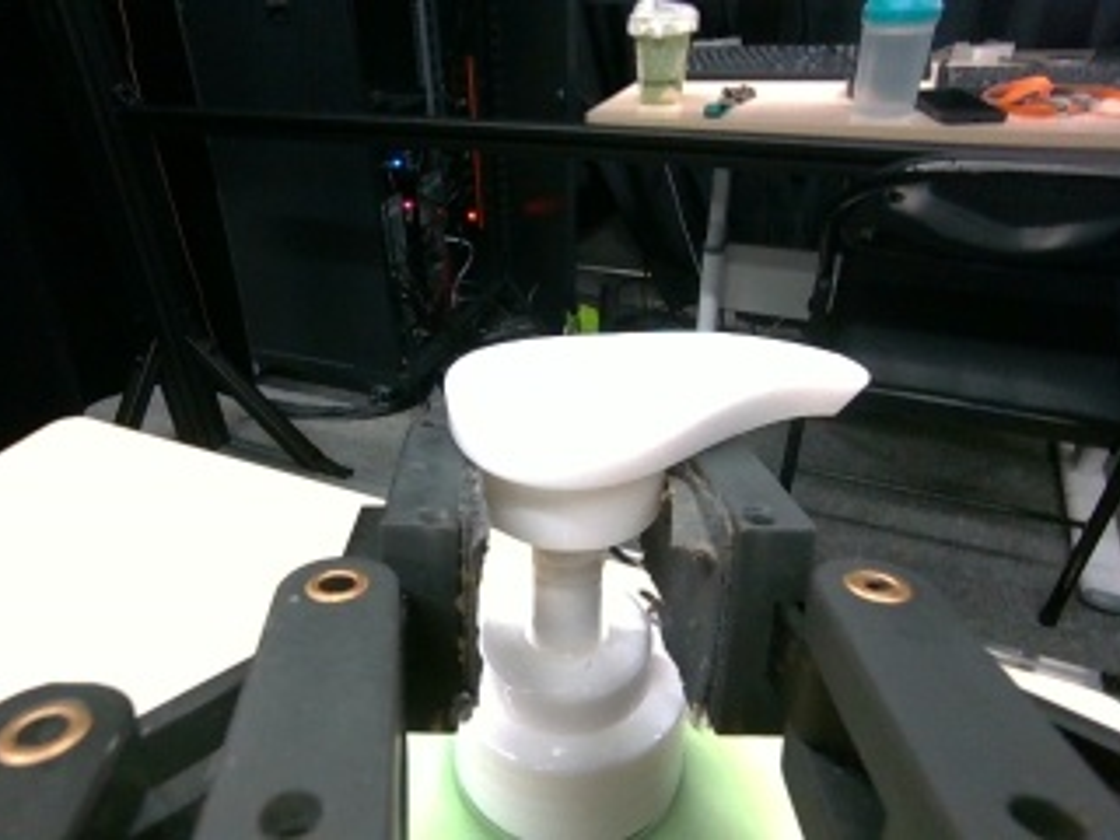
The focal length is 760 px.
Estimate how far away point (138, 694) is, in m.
0.42
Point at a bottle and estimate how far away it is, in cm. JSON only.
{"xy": [890, 96], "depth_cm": 98.2}
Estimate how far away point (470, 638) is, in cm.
8.0
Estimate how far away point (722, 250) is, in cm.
153.0
